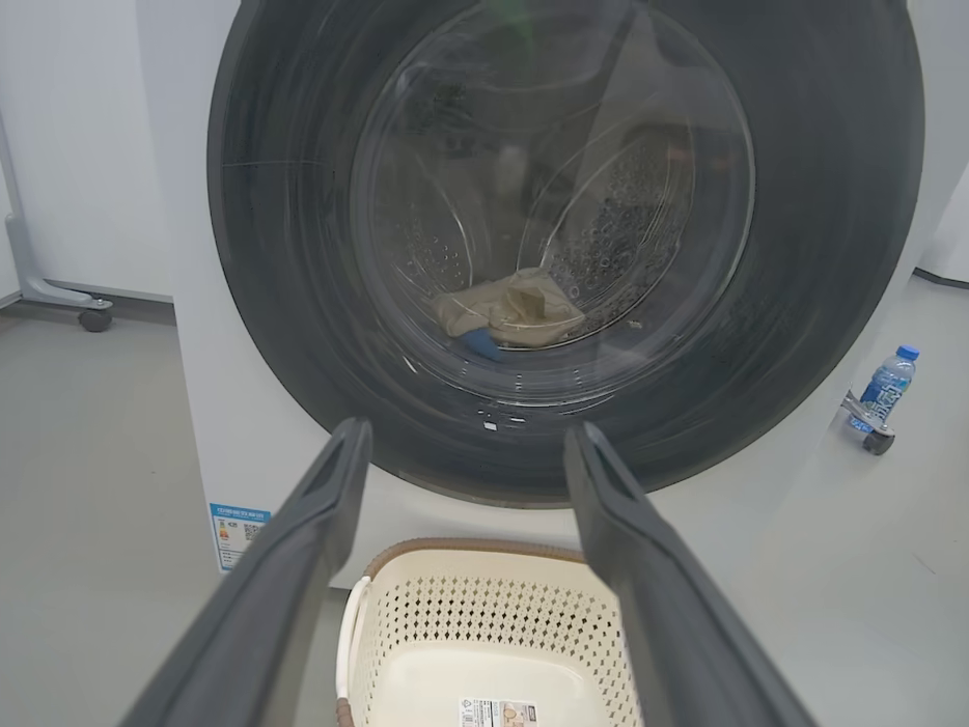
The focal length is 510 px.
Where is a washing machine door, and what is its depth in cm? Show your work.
Position in the image: (278, 208)
Opposite edges: (217, 254), (901, 254)
Apparent size = 901 − 217 = 684 px
Physical size ≈ 46.5 cm
Distance from the camera = focal length × physical size / apparent size = 510 × 46.5 / 684 = 34.7 cm
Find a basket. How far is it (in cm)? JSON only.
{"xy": [475, 612], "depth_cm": 54.0}
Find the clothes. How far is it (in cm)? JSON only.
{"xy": [517, 311], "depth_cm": 49.8}
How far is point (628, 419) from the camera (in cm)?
41.5
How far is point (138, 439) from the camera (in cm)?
79.3
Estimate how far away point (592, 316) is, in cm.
46.1
